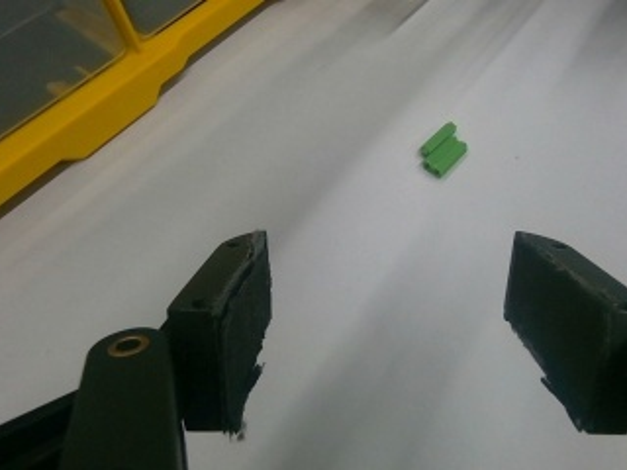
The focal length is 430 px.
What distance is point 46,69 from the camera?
21.4 centimetres

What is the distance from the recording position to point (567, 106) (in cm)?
23.2

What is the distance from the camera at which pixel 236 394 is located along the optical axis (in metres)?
0.078

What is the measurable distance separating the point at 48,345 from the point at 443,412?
6.60 inches

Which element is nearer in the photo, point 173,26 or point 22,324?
point 22,324

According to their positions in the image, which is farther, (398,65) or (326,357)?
(398,65)

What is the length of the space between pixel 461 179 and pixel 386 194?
4.0cm

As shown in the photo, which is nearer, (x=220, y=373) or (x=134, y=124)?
(x=220, y=373)

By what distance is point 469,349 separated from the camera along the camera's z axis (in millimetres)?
174

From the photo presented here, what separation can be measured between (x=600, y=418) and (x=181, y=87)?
258 mm

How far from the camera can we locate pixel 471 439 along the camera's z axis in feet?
0.520

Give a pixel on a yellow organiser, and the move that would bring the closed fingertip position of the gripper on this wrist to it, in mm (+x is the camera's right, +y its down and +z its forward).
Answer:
(46,89), offset (-149, -78, 106)

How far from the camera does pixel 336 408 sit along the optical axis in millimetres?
169

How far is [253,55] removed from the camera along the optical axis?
0.268 m

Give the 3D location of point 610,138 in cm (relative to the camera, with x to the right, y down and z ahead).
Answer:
(16.4, -5.4, 22.0)

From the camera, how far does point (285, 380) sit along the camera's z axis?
0.576 ft

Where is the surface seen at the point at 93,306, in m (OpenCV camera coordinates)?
(-0.097, 0.032, 0.197)

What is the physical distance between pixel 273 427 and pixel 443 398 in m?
0.068
